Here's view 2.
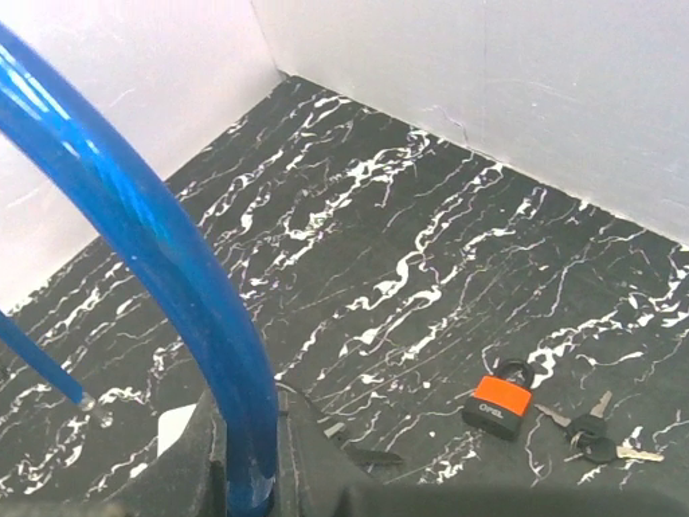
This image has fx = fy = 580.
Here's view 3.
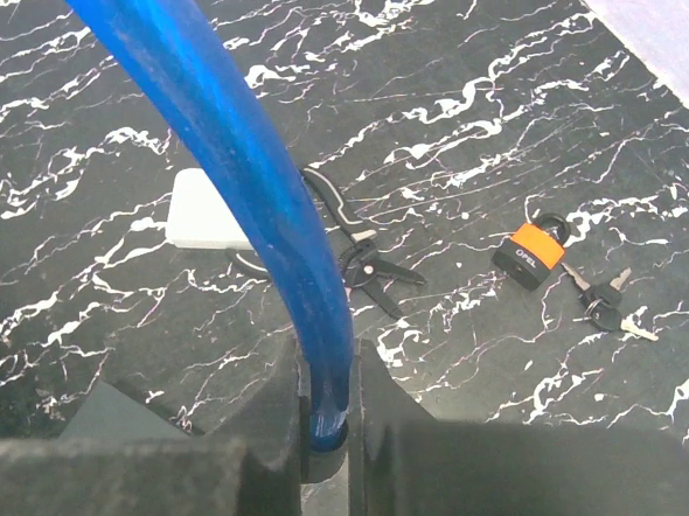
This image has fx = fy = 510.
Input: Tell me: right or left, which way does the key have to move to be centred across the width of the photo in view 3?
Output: left
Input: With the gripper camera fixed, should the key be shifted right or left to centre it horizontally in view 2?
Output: left
